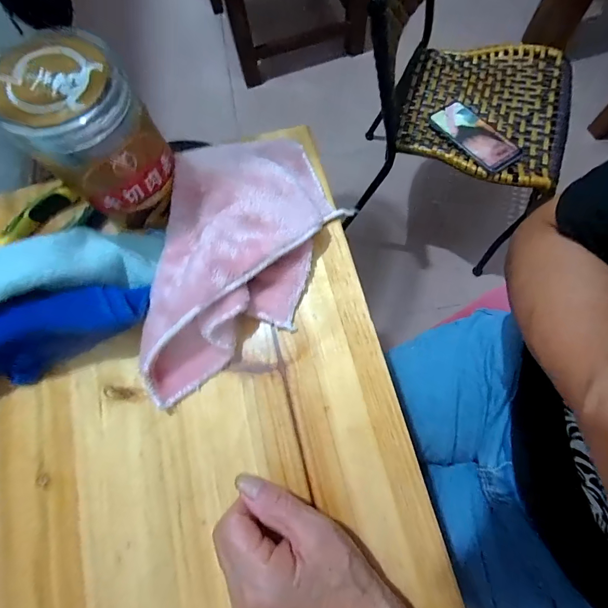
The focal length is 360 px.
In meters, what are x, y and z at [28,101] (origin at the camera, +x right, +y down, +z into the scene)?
(-0.168, -0.124, 0.232)

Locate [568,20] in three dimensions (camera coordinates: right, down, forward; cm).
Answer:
(96.1, -102.7, 122.6)

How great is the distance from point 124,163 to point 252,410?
0.211 m

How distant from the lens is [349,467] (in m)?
0.274

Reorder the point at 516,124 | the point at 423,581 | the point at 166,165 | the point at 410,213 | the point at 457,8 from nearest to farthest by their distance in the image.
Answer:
the point at 423,581 < the point at 166,165 < the point at 516,124 < the point at 410,213 < the point at 457,8

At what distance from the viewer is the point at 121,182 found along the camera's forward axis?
0.284 metres

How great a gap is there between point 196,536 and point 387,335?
62.0 centimetres

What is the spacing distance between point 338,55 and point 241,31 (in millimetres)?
303

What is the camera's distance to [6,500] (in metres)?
0.294

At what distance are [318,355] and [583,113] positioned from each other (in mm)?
1352

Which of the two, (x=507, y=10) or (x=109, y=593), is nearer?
(x=109, y=593)

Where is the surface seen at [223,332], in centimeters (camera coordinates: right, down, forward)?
(-6.4, 2.3, 29.1)

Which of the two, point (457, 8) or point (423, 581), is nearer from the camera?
point (423, 581)

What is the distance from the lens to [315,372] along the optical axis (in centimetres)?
30.0

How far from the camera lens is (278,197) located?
306 millimetres

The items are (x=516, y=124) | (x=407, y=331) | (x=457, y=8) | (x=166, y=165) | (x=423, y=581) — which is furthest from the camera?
(x=457, y=8)

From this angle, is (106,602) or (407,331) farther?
(407,331)

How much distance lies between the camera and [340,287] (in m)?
0.318

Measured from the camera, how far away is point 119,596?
26.5cm

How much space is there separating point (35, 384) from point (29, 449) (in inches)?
2.03

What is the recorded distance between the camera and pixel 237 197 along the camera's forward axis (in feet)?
0.996

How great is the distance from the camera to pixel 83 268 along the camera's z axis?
0.944 feet

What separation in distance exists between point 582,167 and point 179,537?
1402mm
